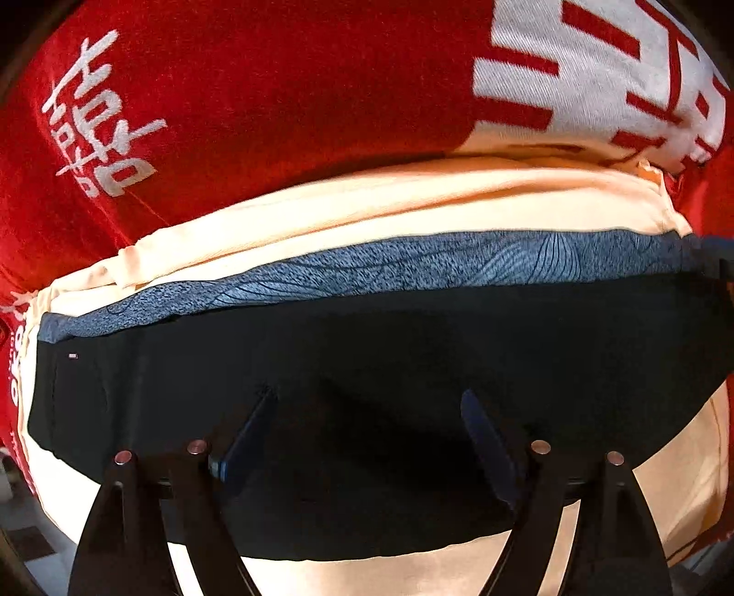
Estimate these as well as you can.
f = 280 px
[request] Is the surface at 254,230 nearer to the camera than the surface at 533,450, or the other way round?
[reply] the surface at 533,450
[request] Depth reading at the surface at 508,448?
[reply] approx. 7.8 centimetres
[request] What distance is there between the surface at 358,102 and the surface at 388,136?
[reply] approx. 2.9 centimetres
